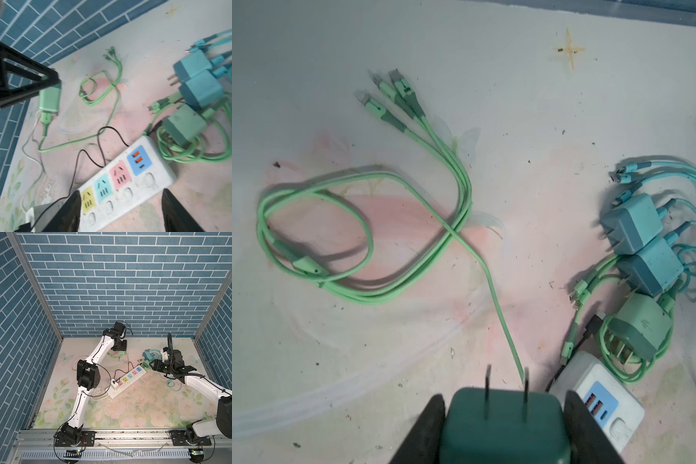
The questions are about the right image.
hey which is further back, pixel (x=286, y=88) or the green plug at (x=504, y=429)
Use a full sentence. Out of pixel (x=286, y=88) and the green plug at (x=504, y=429), the one further from the camera is pixel (x=286, y=88).
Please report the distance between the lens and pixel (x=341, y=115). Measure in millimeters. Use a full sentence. Pixel (x=341, y=115) lies at roughly 225 millimeters from the camera.
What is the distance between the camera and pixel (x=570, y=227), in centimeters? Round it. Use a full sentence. Relative to the camera, pixel (x=570, y=227) sits at a depth of 24 centimeters.
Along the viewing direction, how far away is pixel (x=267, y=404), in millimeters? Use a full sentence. In camera coordinates, pixel (x=267, y=404) has a depth of 206 millimeters.
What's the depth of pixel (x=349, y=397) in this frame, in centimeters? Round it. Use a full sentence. Pixel (x=349, y=397) appears at a camera distance of 21 centimeters.
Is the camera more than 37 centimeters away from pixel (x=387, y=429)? no
